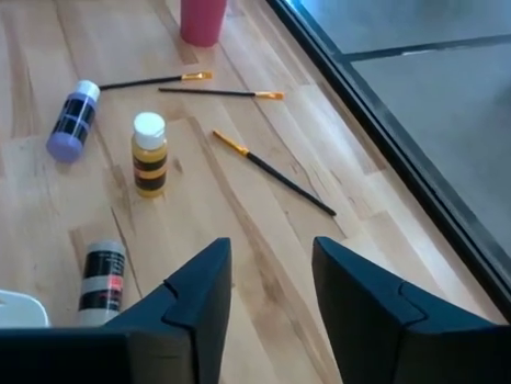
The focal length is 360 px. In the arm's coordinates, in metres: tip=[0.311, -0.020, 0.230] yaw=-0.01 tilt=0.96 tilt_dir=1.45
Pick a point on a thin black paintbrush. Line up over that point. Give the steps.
Thin black paintbrush: at (241, 149)
Spot straight below the gripper: (215, 370)
Offset right in the picture ≈ 0.019 m
Offset up in the picture ≈ 0.244 m
Picture right, in the arm's axes = (cos(yaw), sin(yaw)) = (cos(-0.01), sin(-0.01)) = (1.000, -0.010)
Picture up, in the arm's axes = (-sin(yaw), cos(yaw)) = (0.010, 1.000)
Move = offset right × picture right + offset up × picture up = 0.019 × (1.000, -0.010) + 0.244 × (0.010, 1.000) = (0.021, 0.244) m
Goal = tip + move = (0.311, -0.020) + (0.021, 0.244) = (0.332, 0.224) m
Length of the move = √(0.021² + 0.244²) = 0.245 m
Lined up before moving (within 0.02 m)? 0.245 ≥ 0.02, so no
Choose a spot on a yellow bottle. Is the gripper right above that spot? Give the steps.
Yellow bottle: at (149, 143)
Spot straight below the gripper: (215, 370)
Offset right in the picture ≈ -0.075 m
Offset up in the picture ≈ 0.167 m
Picture right, in the arm's axes = (cos(yaw), sin(yaw)) = (cos(-0.01), sin(-0.01)) = (1.000, -0.010)
Picture up, in the arm's axes = (-sin(yaw), cos(yaw)) = (0.010, 1.000)
Move = offset right × picture right + offset up × picture up = -0.075 × (1.000, -0.010) + 0.167 × (0.010, 1.000) = (-0.073, 0.168) m
Goal = tip + move = (0.311, -0.020) + (-0.073, 0.168) = (0.238, 0.148) m
Length of the move = √((-0.073)² + 0.168²) = 0.183 m
Lined up (within 0.02 m)? 0.183 ≥ 0.02, so no
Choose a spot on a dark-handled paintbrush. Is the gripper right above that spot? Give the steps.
Dark-handled paintbrush: at (263, 94)
Spot straight below the gripper: (215, 370)
Offset right in the picture ≈ 0.049 m
Offset up in the picture ≈ 0.353 m
Picture right, in the arm's axes = (cos(yaw), sin(yaw)) = (cos(-0.01), sin(-0.01)) = (1.000, -0.010)
Picture up, in the arm's axes = (-sin(yaw), cos(yaw)) = (0.010, 1.000)
Move = offset right × picture right + offset up × picture up = 0.049 × (1.000, -0.010) + 0.353 × (0.010, 1.000) = (0.053, 0.353) m
Goal = tip + move = (0.311, -0.020) + (0.053, 0.353) = (0.364, 0.333) m
Length of the move = √(0.053² + 0.353²) = 0.357 m
Lined up (within 0.02 m)? 0.357 ≥ 0.02, so no
